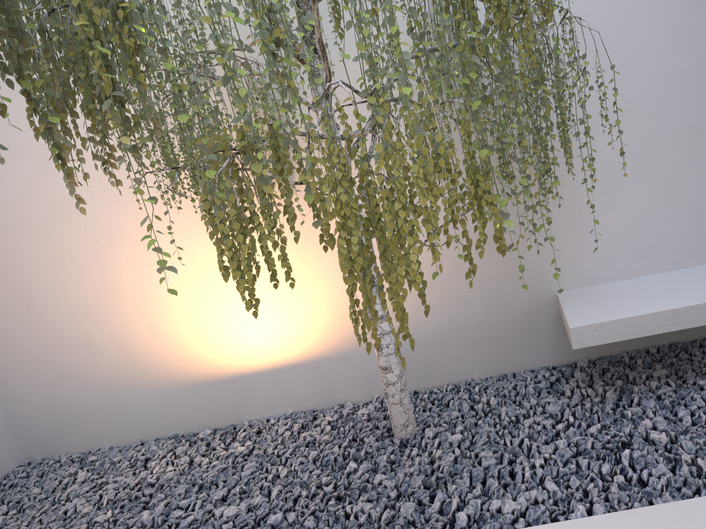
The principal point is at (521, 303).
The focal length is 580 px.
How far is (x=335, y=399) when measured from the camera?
10.9 feet

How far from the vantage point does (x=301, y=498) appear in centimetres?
236

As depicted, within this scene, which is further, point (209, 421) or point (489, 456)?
point (209, 421)

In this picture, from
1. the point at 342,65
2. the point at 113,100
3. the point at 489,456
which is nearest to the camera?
the point at 113,100

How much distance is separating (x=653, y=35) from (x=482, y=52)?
138 cm

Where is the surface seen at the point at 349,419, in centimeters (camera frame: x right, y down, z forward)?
(-87, 62, 308)

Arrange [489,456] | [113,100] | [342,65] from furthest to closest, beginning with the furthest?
[342,65], [489,456], [113,100]

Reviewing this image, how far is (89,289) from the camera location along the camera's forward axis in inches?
124

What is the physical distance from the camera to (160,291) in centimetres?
315

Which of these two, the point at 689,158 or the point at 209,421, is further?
the point at 209,421

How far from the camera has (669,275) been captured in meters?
3.07

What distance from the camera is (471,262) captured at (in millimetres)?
1732

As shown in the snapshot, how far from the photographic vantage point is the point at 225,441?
3143 mm

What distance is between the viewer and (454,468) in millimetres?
2371

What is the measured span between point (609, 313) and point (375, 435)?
127 cm

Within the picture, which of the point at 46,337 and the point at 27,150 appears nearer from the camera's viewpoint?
the point at 27,150

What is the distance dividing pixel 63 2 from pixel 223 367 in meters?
1.92

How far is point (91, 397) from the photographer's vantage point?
3288 mm

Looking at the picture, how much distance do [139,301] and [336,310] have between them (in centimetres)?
107

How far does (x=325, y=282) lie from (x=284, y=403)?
76 centimetres

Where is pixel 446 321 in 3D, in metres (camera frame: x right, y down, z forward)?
(-0.38, 0.10, 3.21)

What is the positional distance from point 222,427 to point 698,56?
3.26 metres

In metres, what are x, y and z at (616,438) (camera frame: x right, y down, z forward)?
(0.42, 0.54, 2.34)
